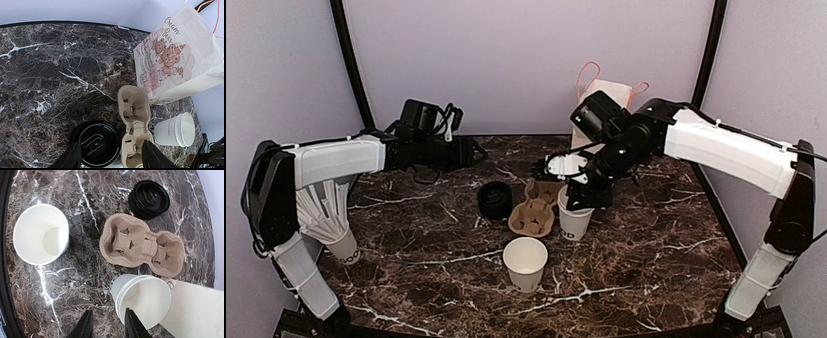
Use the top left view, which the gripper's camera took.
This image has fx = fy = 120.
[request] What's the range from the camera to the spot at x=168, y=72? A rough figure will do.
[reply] 11 in.
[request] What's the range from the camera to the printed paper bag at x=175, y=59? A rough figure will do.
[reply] 10 in.
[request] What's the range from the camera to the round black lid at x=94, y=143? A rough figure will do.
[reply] 8 in.
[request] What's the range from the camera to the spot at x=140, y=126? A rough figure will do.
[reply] 11 in.
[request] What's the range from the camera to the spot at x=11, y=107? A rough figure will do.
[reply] 7 in.
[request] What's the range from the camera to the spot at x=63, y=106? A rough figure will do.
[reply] 10 in.
